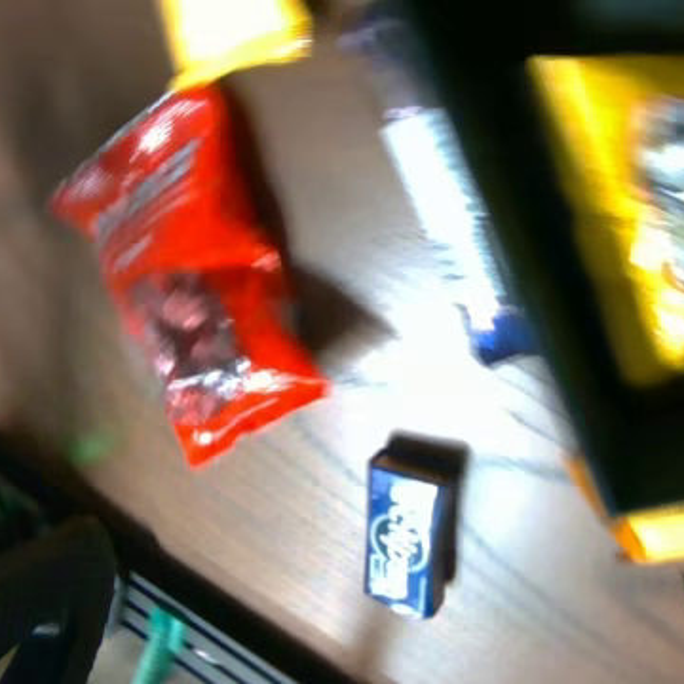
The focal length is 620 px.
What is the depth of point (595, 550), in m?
0.276
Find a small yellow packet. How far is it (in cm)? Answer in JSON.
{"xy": [227, 37], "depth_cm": 23.7}
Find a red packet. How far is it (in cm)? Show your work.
Position in the image: (151, 198)
Edge pixels: (124, 128), (280, 417)
Apparent span = √((280 - 124)² + (417 - 128)²) = 328 px
Physical span ≈ 15.3 cm
Depth = focal length × physical span / apparent span = 620 × 15.3 / 328 = 28.9 cm
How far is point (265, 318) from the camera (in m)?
0.269
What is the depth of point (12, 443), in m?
0.425
